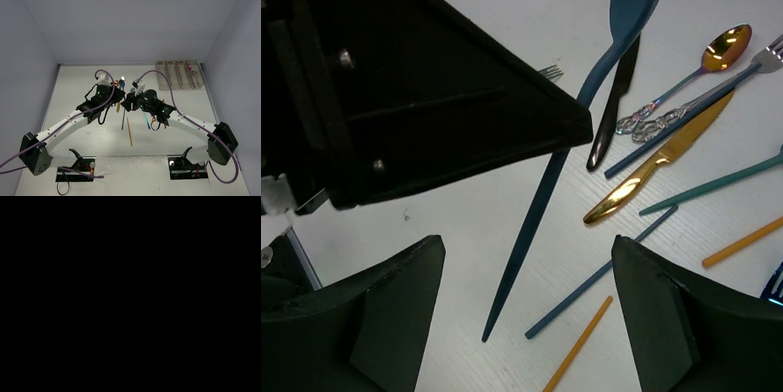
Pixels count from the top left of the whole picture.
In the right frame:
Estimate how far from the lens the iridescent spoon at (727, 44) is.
It's roughly 34.4 centimeters from the lens.
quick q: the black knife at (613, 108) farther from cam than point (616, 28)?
yes
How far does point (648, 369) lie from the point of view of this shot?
Looks like 10.3 centimeters.
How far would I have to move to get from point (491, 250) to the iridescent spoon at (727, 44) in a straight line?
Straight line: 32.1 centimeters.
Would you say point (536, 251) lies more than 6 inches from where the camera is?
yes
